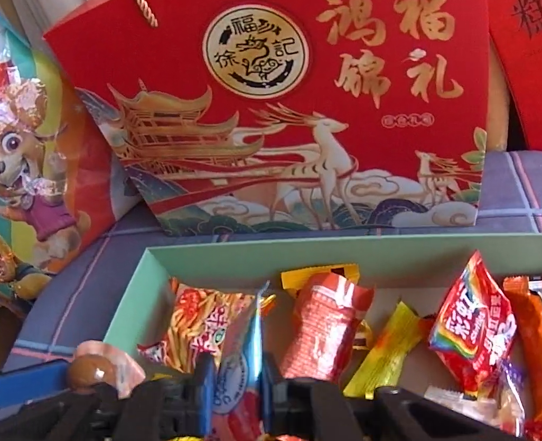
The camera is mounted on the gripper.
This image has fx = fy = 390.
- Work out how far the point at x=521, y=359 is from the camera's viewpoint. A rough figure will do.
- I'd estimate 22 cm.
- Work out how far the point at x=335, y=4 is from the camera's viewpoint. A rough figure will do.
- I'd estimate 22 cm.
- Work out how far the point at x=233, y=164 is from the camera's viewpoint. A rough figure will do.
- I'd estimate 33 cm.
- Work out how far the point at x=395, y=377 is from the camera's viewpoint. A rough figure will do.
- I'd estimate 22 cm.
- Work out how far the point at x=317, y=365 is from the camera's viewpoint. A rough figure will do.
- I'd estimate 24 cm.
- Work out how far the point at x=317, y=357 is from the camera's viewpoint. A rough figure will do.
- I'd estimate 24 cm.
